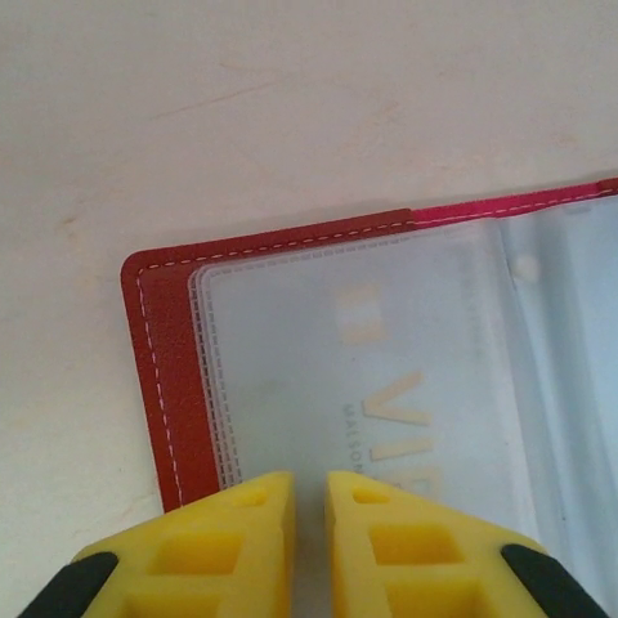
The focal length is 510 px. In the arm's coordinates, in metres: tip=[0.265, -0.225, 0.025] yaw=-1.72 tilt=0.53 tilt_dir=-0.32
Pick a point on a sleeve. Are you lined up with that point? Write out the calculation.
Sleeve: pixel (274, 374)
Spot straight below the gripper: (304, 483)
Gap right in the image ≈ -0.006 m
Gap up in the image ≈ 0.022 m
Image right, in the arm's axes = (cos(yaw), sin(yaw)) = (cos(-1.72), sin(-1.72)) = (-0.149, -0.989)
Image up, in the arm's axes = (-sin(yaw), cos(yaw)) = (0.989, -0.149)
Move = gap right × image right + gap up × image up = -0.006 × (-0.149, -0.989) + 0.022 × (0.989, -0.149) = (0.023, 0.003) m
Target = tip + move = (0.265, -0.225) + (0.023, 0.003) = (0.288, -0.222) m
Distance to move = √(0.023² + 0.003²) = 0.023 m
Lined up (within 0.02 m)? 0.023 ≥ 0.02, so no
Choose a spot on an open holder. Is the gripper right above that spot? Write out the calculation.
Open holder: pixel (161, 386)
Spot straight below the gripper: (304, 483)
Gap right in the image ≈ -0.029 m
Gap up in the image ≈ 0.020 m
Image right, in the arm's axes = (cos(yaw), sin(yaw)) = (cos(-1.72), sin(-1.72)) = (-0.149, -0.989)
Image up, in the arm's axes = (-sin(yaw), cos(yaw)) = (0.989, -0.149)
Move = gap right × image right + gap up × image up = -0.029 × (-0.149, -0.989) + 0.020 × (0.989, -0.149) = (0.024, 0.026) m
Target = tip + move = (0.265, -0.225) + (0.024, 0.026) = (0.289, -0.199) m
Distance to move = √(0.024² + 0.026²) = 0.035 m
Lined up (within 0.02 m)? 0.035 ≥ 0.02, so no
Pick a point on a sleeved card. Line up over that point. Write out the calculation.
Sleeved card: pixel (404, 412)
Spot straight below the gripper: (304, 483)
Gap right in the image ≈ 0.020 m
Gap up in the image ≈ 0.013 m
Image right, in the arm's axes = (cos(yaw), sin(yaw)) = (cos(-1.72), sin(-1.72)) = (-0.149, -0.989)
Image up, in the arm's axes = (-sin(yaw), cos(yaw)) = (0.989, -0.149)
Move = gap right × image right + gap up × image up = 0.020 × (-0.149, -0.989) + 0.013 × (0.989, -0.149) = (0.010, -0.022) m
Target = tip + move = (0.265, -0.225) + (0.010, -0.022) = (0.275, -0.247) m
Distance to move = √(0.010² + (-0.022)²) = 0.024 m
Already lined up (within 0.02 m)? 0.024 ≥ 0.02, so no
